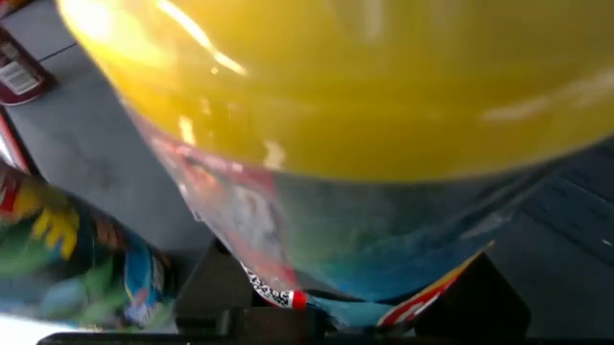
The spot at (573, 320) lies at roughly twenty-one centimetres from the camera.
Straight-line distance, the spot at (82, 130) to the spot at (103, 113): three centimetres.
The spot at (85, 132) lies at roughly thirty-four centimetres from the camera.
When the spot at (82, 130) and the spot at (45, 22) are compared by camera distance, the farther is the spot at (45, 22).
